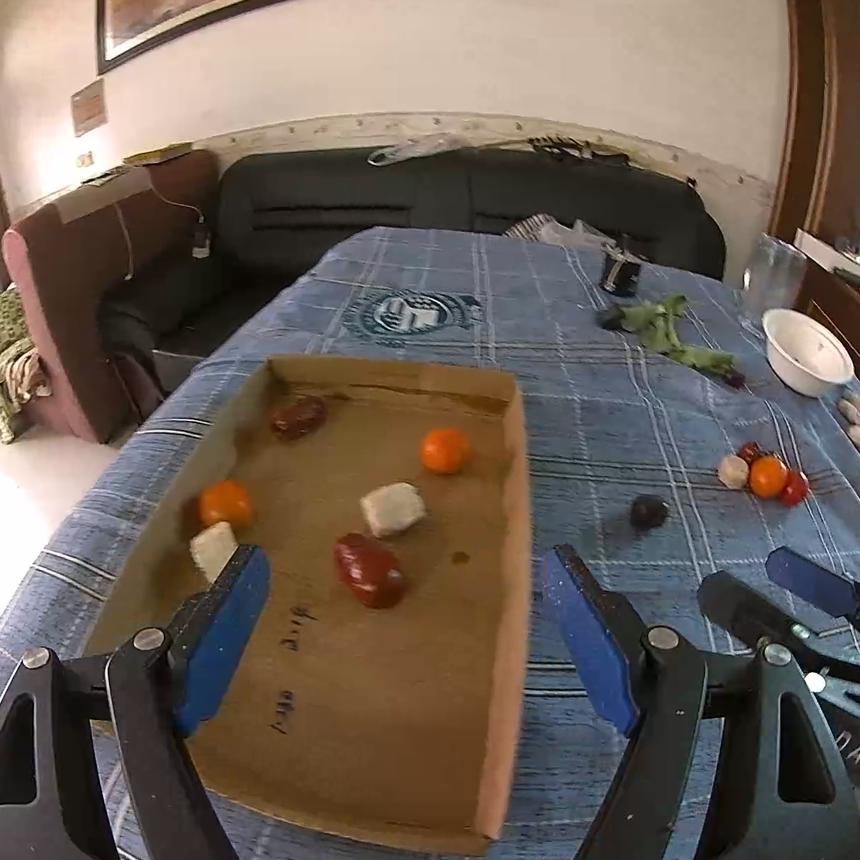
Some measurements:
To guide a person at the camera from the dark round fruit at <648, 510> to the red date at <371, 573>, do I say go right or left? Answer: left
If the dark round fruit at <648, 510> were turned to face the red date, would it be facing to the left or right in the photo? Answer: left
